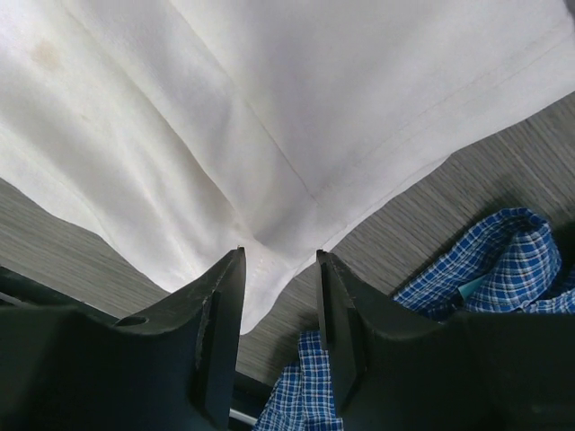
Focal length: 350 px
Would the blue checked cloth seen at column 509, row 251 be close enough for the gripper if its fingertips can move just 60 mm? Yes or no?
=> No
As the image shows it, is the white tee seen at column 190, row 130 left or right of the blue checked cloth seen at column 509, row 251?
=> Left
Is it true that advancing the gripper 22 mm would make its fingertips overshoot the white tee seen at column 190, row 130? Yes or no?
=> No
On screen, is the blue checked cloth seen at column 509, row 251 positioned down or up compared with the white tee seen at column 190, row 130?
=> Down
